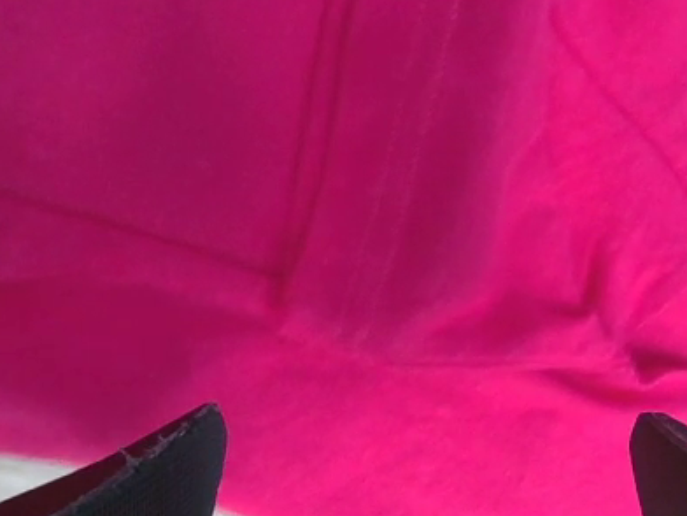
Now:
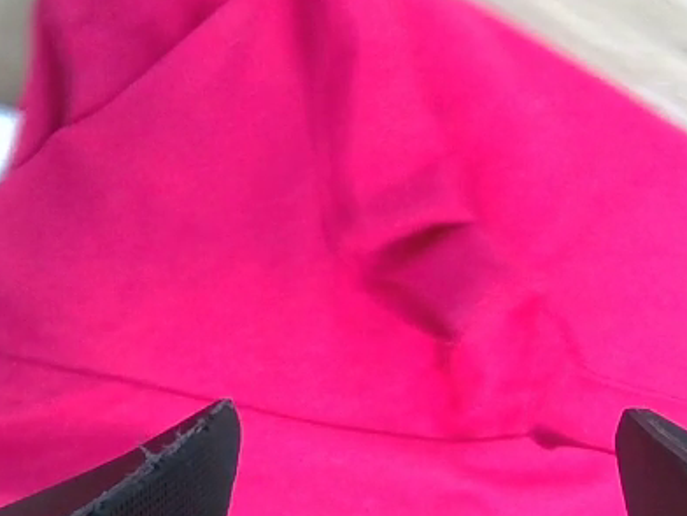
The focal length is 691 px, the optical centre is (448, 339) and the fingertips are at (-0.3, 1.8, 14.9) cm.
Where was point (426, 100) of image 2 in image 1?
out of view
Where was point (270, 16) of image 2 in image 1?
out of view
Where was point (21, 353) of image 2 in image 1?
out of view
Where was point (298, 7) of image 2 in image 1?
out of view
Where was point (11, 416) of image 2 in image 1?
out of view
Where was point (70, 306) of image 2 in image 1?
[50, 113]
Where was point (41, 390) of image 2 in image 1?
[17, 236]
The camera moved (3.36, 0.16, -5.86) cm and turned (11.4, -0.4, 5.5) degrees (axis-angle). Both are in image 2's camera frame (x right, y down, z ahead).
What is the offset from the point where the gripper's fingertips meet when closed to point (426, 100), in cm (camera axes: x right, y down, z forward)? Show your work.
Match in image 1: out of view, so can't triangulate
Estimated depth ≈ 23.6 cm
Right of the camera = (x - centre x) * depth / focal length = (426 - 448) * 23.6 / 691 = -0.8 cm
Down from the camera = (y - centre y) * depth / focal length = (100 - 339) * 23.6 / 691 = -8.2 cm
Offset = (right, down, depth) - fingertips = (-0.8, -8.2, 23.6) - (-0.3, 1.8, 14.9) = (-0.5, -10.0, 8.7) cm
Between the fingers? no
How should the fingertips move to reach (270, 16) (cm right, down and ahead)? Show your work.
Match in image 1: out of view, so can't triangulate
Estimated depth ≈ 20.2 cm
Right of the camera = (x - centre x) * depth / focal length = (270 - 448) * 20.2 / 691 = -5.2 cm
Down from the camera = (y - centre y) * depth / focal length = (16 - 339) * 20.2 / 691 = -9.4 cm
Offset = (right, down, depth) - fingertips = (-5.2, -9.4, 20.2) - (-0.3, 1.8, 14.9) = (-4.9, -11.2, 5.3) cm
Between the fingers? no
